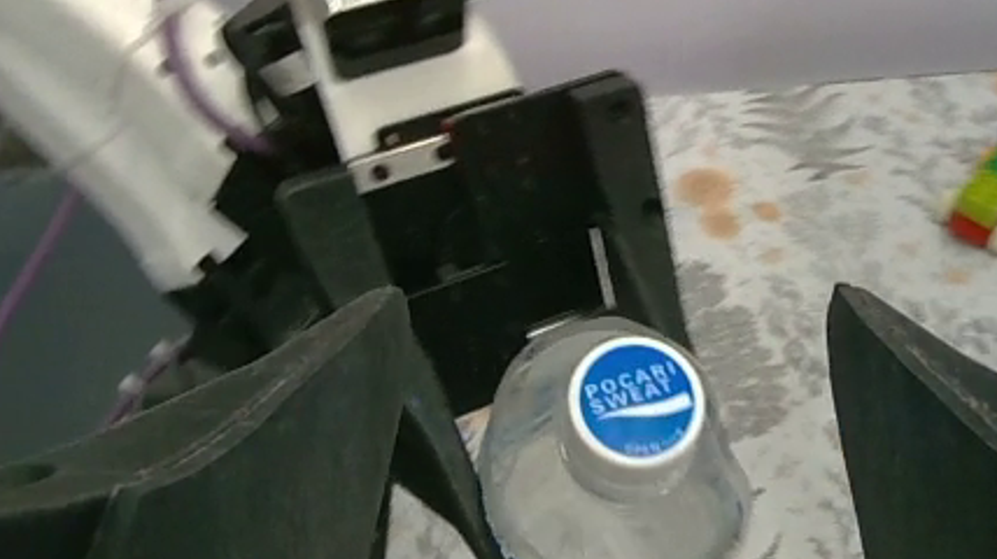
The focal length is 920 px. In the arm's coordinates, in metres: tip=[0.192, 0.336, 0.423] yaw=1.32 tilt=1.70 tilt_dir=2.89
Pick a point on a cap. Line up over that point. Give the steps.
Cap: at (634, 399)
Going straight down, the gripper lands at: (626, 494)
Gap right in the picture ~ 0.001 m
Gap up in the picture ~ 0.015 m
Picture right, in the arm's axes = (cos(yaw), sin(yaw)) = (cos(1.32), sin(1.32)) = (0.248, 0.969)
Picture up, in the arm's axes = (-sin(yaw), cos(yaw)) = (-0.969, 0.248)
Move = gap right * picture right + gap up * picture up = 0.001 * (0.248, 0.969) + 0.015 * (-0.969, 0.248) = (-0.014, 0.005) m
New position = tip + move = (0.192, 0.336) + (-0.014, 0.005) = (0.178, 0.341) m
Distance to move = sqrt((-0.014)**2 + 0.005**2) = 0.015 m
Lined up already (within 0.02 m)? 0.015 < 0.02, so yes
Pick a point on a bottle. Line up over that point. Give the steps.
Bottle: at (613, 480)
Going straight down, the gripper lands at: (626, 494)
Gap right in the picture ~ -0.003 m
Gap up in the picture ~ 0.003 m
Picture right, in the arm's axes = (cos(yaw), sin(yaw)) = (cos(1.32), sin(1.32)) = (0.248, 0.969)
Picture up, in the arm's axes = (-sin(yaw), cos(yaw)) = (-0.969, 0.248)
Move = gap right * picture right + gap up * picture up = -0.003 * (0.248, 0.969) + 0.003 * (-0.969, 0.248) = (-0.004, -0.002) m
New position = tip + move = (0.192, 0.336) + (-0.004, -0.002) = (0.188, 0.334) m
Distance to move = sqrt((-0.004)**2 + (-0.002)**2) = 0.004 m
Lined up already (within 0.02 m)? 0.004 < 0.02, so yes
